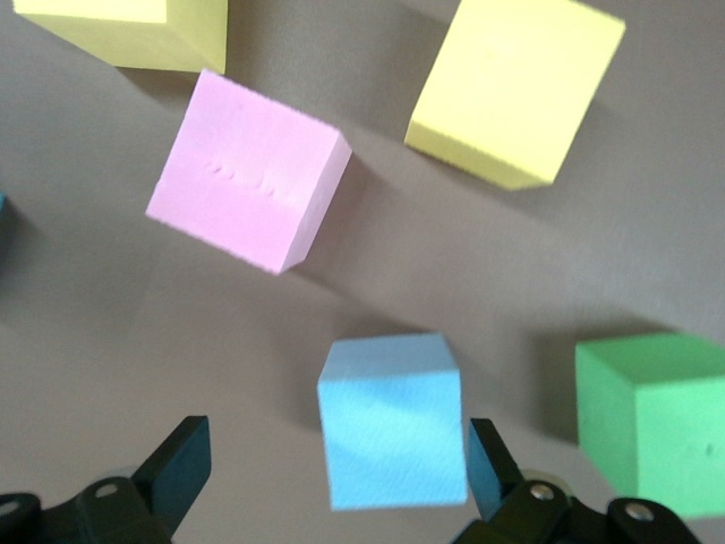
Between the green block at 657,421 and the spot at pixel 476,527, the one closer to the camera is the spot at pixel 476,527.
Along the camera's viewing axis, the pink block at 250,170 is 17.5 cm out.
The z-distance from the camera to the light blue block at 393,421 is 18.4 cm.
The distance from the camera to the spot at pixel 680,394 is 17.9 cm.
